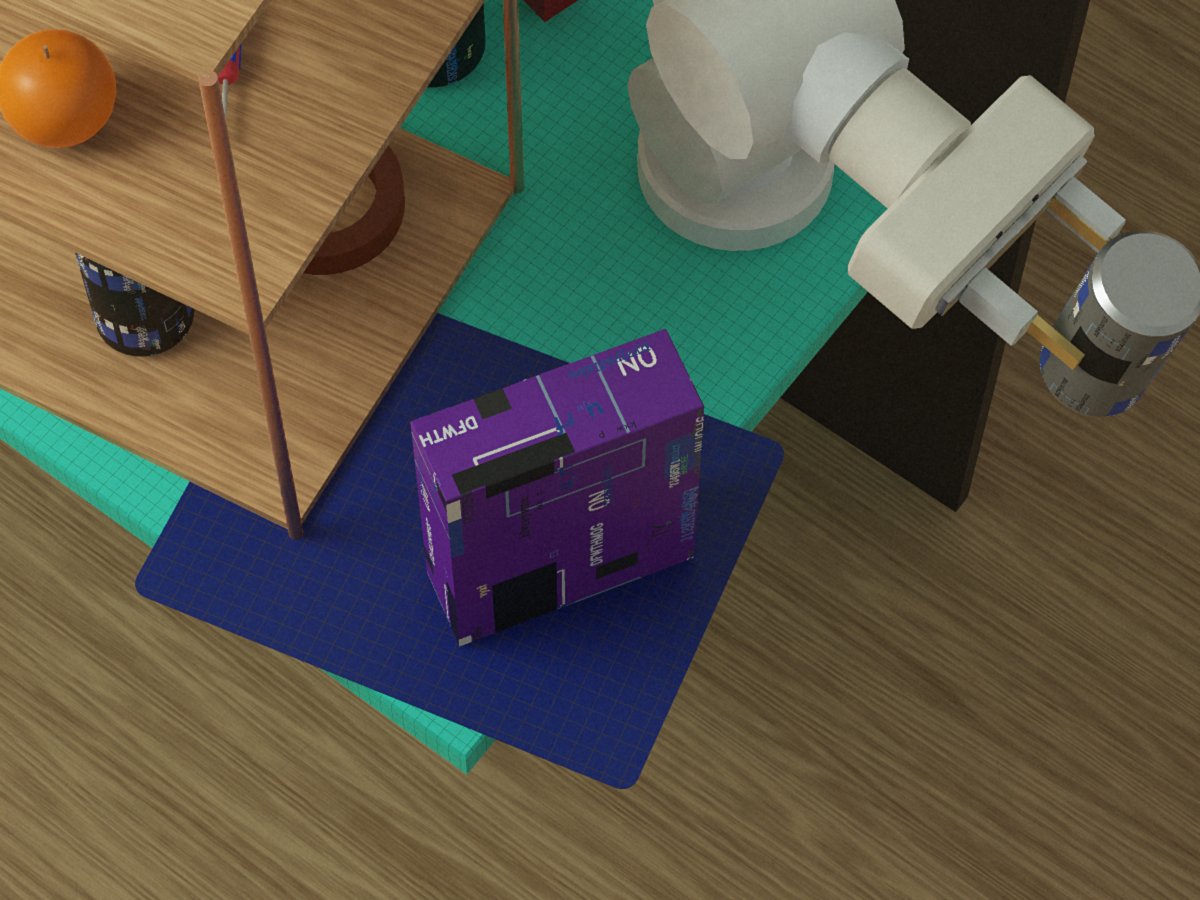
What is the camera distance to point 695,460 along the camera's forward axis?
1868 millimetres

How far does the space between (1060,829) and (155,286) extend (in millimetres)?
1194

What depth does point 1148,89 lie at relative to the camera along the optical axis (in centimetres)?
304.0

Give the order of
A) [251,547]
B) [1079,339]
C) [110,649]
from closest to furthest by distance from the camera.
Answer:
[1079,339] < [251,547] < [110,649]

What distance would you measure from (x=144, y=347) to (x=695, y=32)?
0.484m

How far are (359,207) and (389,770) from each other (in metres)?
0.747

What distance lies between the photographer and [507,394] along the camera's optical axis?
181.1 centimetres

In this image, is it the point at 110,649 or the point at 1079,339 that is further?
the point at 110,649

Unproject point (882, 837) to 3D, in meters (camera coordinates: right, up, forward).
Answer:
(0.247, -0.339, 2.675)

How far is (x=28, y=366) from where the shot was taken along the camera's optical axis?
2.049m

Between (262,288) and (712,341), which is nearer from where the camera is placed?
(262,288)

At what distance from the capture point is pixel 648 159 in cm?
209.6

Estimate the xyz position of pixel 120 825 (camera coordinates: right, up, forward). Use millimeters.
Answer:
(-420, -329, 2678)

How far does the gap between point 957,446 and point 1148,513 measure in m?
0.222

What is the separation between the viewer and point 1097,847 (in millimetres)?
2672

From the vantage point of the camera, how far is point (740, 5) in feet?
5.771

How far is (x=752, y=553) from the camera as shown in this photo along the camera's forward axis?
9.193ft
